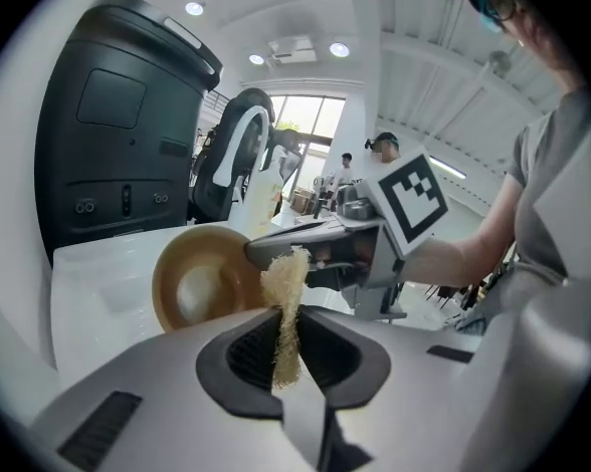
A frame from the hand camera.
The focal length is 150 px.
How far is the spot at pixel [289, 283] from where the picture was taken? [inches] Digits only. 4.2
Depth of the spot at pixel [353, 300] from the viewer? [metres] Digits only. 0.143
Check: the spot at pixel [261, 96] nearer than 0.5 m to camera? No
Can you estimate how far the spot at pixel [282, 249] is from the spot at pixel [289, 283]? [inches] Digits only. 1.4
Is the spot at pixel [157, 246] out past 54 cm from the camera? No
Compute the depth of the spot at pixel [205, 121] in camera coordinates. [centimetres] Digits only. 365.7
